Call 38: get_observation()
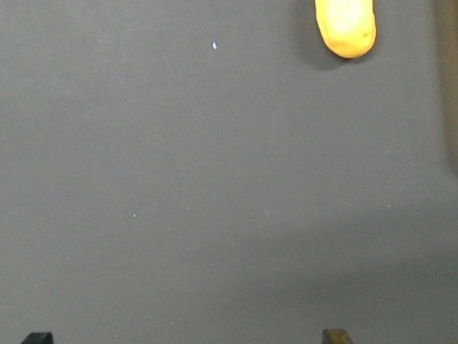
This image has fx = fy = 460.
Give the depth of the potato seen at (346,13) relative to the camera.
485 mm
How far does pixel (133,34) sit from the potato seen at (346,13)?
234 mm
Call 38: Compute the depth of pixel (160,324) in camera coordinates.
573 mm
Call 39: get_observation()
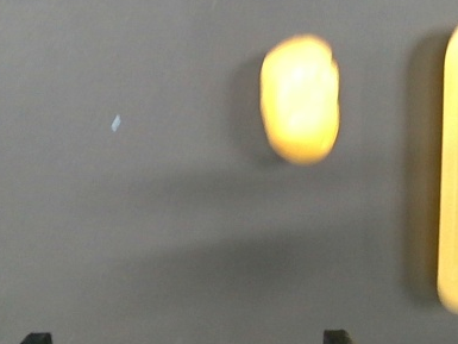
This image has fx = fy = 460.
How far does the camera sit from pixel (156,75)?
366 mm
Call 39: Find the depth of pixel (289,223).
411 mm
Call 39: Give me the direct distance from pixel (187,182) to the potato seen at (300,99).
115 mm
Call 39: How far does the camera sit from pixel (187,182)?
386 mm
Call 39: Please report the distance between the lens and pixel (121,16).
354 mm
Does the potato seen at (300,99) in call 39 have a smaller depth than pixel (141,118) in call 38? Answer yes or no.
Yes
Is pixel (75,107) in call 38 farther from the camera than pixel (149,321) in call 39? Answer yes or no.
Yes
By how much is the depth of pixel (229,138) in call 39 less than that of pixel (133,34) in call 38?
138 mm
